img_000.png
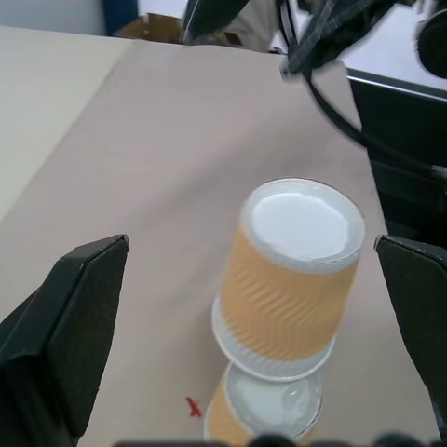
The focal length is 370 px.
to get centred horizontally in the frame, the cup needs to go left.
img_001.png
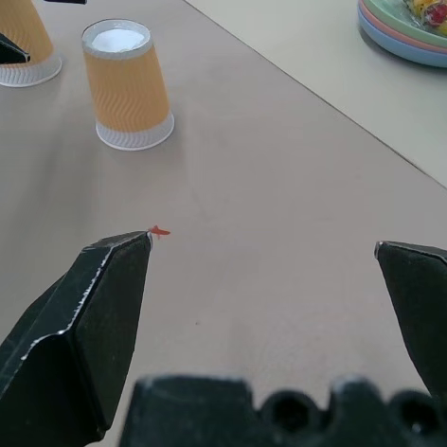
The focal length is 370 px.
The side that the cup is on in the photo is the left.
